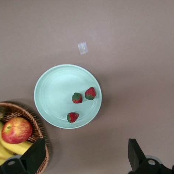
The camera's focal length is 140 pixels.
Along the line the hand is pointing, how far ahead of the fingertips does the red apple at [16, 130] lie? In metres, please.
Approx. 0.208 metres.
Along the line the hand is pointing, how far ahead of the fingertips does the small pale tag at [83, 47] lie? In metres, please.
Approx. 0.259 metres.
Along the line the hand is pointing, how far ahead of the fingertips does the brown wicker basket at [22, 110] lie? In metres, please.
Approx. 0.240 metres.
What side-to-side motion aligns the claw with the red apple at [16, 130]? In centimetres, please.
20.6 centimetres left, roughly.
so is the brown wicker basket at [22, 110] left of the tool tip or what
Yes
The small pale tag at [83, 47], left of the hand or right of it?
Going by the photo, left.
